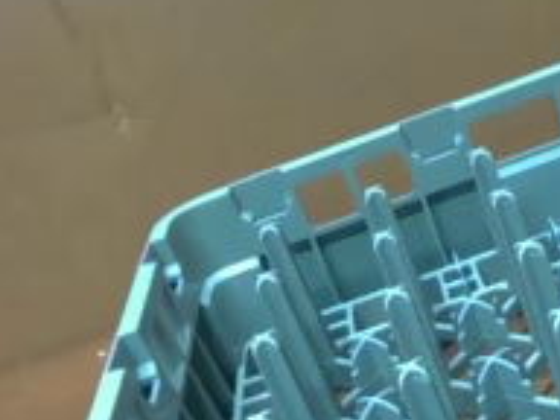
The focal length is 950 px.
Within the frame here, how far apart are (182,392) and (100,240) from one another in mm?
254

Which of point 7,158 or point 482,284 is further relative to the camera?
point 7,158

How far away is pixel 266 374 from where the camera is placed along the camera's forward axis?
37.9 cm

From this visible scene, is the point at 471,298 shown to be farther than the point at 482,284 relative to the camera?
No

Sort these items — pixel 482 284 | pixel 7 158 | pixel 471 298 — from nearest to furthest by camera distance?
pixel 471 298 < pixel 482 284 < pixel 7 158

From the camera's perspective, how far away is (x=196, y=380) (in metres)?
0.442

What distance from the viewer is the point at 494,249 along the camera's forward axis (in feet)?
1.654

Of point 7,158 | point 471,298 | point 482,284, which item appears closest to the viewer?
point 471,298

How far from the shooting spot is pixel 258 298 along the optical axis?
1.638ft

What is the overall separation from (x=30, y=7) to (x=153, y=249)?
0.206 m

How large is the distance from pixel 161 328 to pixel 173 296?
3.8 centimetres

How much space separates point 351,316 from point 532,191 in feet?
0.379

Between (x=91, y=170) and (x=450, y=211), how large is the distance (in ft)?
0.822

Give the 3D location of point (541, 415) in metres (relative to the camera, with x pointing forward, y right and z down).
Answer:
(0.392, 0.112, 0.088)

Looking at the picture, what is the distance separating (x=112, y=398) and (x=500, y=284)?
0.221m

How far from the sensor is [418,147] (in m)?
0.492

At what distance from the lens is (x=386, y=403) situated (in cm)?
39.9

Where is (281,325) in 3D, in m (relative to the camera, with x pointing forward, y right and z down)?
(0.472, 0.002, 0.057)

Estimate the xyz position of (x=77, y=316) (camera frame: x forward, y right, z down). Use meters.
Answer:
(0.674, -0.137, 0.074)

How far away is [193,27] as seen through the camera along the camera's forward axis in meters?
0.593

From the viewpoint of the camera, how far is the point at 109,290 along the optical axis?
665 millimetres

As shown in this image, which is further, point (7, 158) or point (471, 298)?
point (7, 158)

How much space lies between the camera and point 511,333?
0.444m
